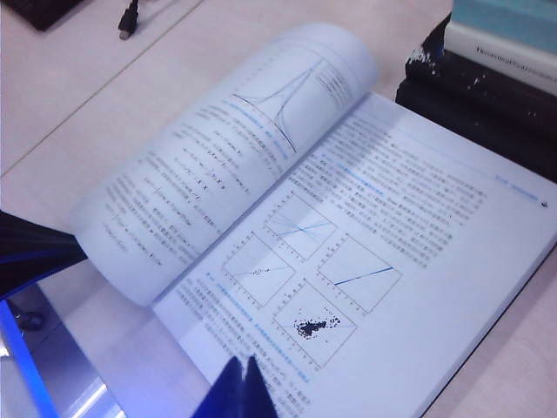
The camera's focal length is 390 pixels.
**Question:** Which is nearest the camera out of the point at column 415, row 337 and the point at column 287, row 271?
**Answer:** the point at column 415, row 337

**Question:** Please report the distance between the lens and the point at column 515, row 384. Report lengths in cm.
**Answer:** 23.6 centimeters

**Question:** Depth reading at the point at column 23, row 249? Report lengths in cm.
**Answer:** 25.5 centimeters

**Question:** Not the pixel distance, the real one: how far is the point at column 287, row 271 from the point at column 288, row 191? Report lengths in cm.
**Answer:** 6.8 centimeters

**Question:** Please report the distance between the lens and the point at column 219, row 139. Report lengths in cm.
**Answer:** 29.6 centimeters

